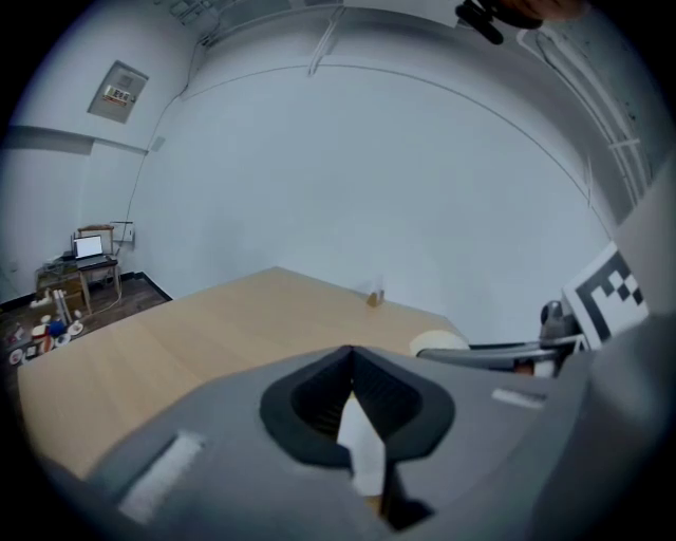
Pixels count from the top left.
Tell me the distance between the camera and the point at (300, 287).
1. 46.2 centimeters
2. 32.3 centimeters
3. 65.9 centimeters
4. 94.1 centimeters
3.

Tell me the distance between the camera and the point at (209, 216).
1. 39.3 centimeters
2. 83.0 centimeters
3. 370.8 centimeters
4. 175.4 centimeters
2.

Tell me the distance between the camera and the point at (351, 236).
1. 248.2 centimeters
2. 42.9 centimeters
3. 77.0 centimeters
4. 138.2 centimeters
3.

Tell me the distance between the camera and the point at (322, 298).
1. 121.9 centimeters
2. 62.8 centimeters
2.

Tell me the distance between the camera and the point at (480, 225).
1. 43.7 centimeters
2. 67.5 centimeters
2.

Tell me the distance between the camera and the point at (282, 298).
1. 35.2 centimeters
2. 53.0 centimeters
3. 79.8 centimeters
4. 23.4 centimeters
2.

